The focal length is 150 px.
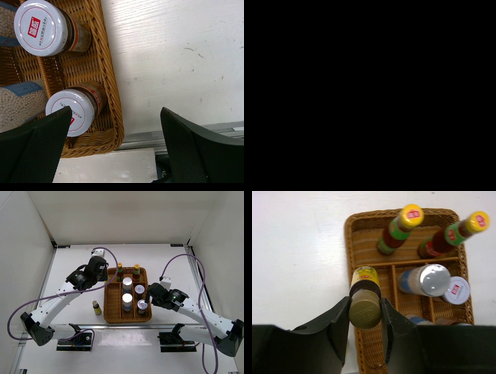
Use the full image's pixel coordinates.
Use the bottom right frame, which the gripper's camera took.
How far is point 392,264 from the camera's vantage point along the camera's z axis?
35.1cm

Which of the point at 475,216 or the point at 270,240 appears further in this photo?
the point at 270,240

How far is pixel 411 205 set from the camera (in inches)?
8.57

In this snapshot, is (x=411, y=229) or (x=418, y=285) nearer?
(x=411, y=229)

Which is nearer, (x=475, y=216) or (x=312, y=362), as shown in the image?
(x=312, y=362)

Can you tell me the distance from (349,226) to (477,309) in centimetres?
42.9

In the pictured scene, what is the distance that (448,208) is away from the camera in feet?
1.441

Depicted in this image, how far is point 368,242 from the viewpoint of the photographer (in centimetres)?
40.1

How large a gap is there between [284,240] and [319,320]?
1.235ft

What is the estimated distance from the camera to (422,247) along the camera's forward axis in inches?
14.93

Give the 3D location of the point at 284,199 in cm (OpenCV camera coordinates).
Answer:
(-22.6, -21.9, 38.6)

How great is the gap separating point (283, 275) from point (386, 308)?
0.356 metres

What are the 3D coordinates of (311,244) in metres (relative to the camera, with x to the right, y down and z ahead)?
(-0.156, -0.104, 0.389)

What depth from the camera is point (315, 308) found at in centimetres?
38.4

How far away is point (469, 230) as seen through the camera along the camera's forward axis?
0.239 metres

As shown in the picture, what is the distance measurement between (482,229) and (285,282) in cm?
42.7

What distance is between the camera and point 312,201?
0.394 meters
